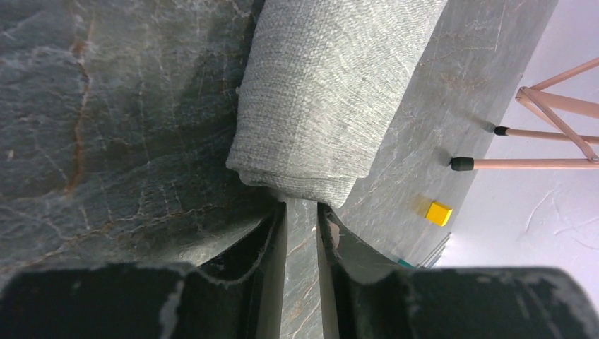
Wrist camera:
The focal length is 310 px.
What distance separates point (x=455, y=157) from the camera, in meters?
0.43 m.

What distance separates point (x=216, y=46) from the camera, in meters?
0.09 m.

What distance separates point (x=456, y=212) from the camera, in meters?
0.70 m.

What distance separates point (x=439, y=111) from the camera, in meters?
0.28 m.

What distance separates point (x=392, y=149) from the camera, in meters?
0.23 m.

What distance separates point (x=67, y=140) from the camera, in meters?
0.07 m.

